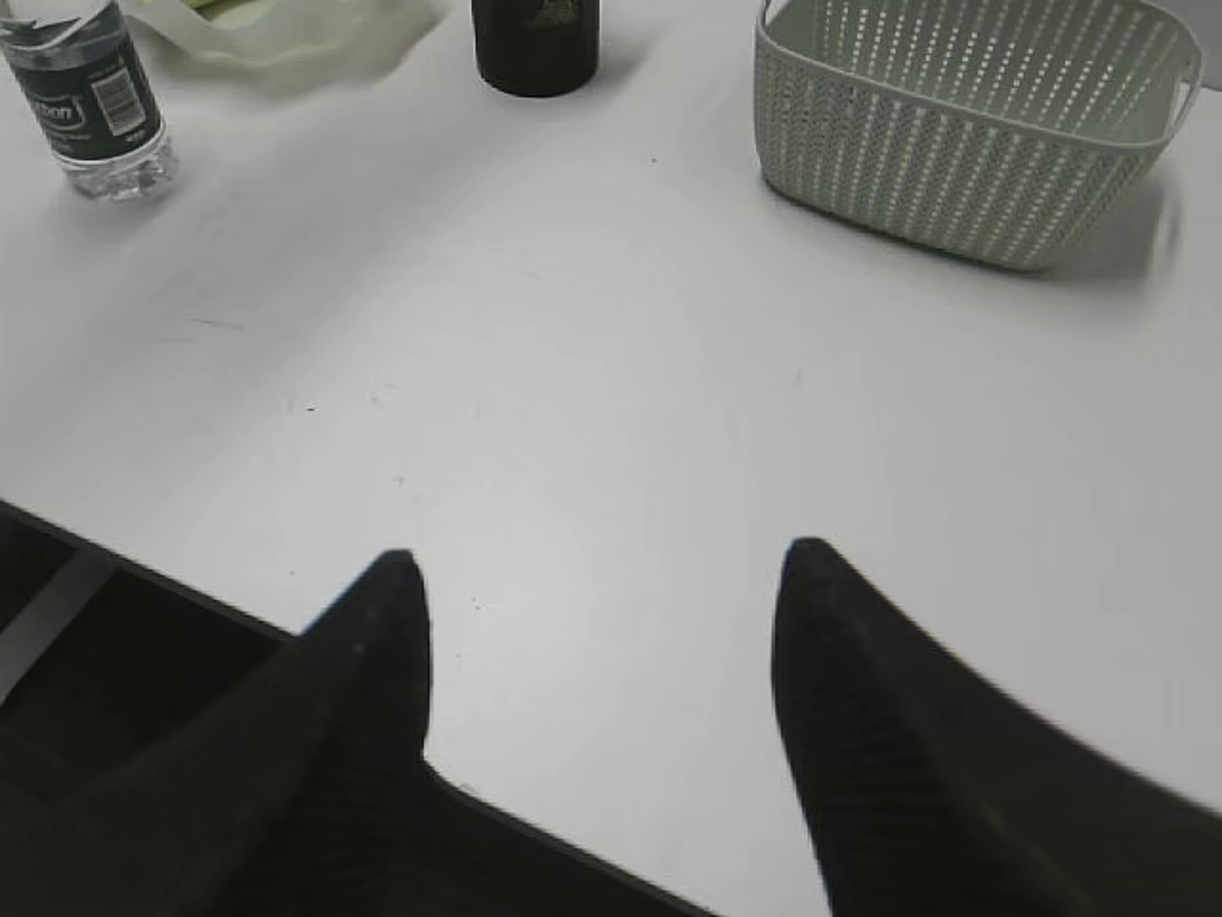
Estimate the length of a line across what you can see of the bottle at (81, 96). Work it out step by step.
Physical size ≈ 5.6 cm
Opposite edges: (35, 114), (144, 73)
Size in the image = √((144 - 35)² + (114 - 73)²) = 116 px
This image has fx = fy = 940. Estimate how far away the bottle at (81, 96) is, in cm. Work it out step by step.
Depth = focal length × physical size / size in the image = 940 × 5.6 / 116 = 45.4 cm
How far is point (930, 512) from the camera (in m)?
0.393
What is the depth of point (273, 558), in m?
0.377
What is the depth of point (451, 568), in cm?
37.5
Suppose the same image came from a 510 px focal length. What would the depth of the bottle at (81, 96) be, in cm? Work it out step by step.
Depth = focal length × physical size / size in the image = 510 × 5.6 / 116 = 24.6 cm
